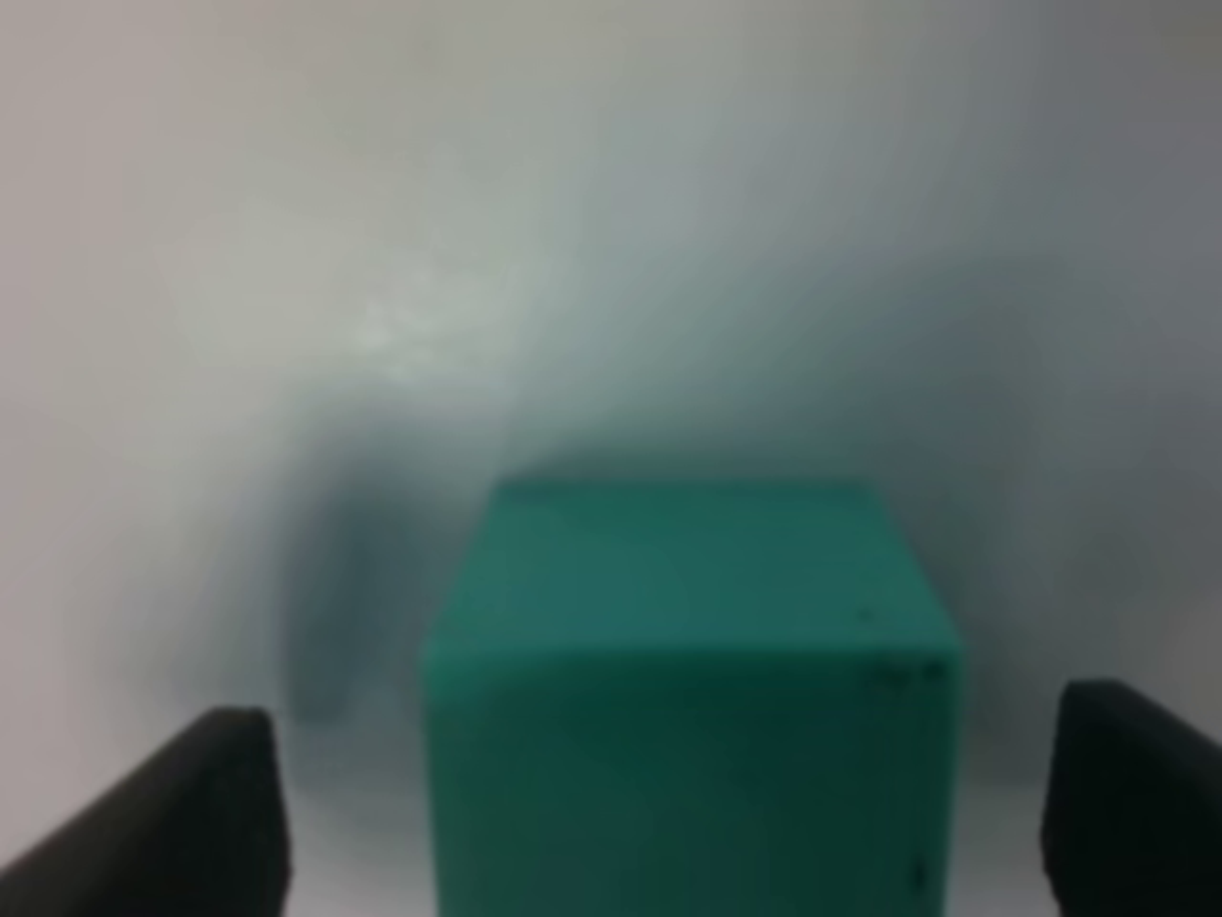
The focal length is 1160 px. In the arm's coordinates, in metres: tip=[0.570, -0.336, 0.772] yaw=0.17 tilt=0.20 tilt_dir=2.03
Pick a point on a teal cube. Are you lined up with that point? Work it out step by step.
Teal cube: pixel (686, 652)
Going straight down, the gripper lands at: (639, 749)
Offset right in the picture ≈ 0.003 m
Offset up in the picture ≈ 0.022 m
Picture right, in the arm's axes = (cos(yaw), sin(yaw)) = (cos(0.17), sin(0.17)) = (0.986, 0.169)
Picture up, in the arm's axes = (-sin(yaw), cos(yaw)) = (-0.169, 0.986)
Move = offset right × picture right + offset up × picture up = 0.003 × (0.986, 0.169) + 0.022 × (-0.169, 0.986) = (-0.001, 0.022) m
New position = tip + move = (0.570, -0.336) + (-0.001, 0.022) = (0.569, -0.314) m
Length of the move = √((-0.001)² + 0.022²) = 0.022 m
Lined up (within 0.02 m)? 0.022 ≥ 0.02, so no
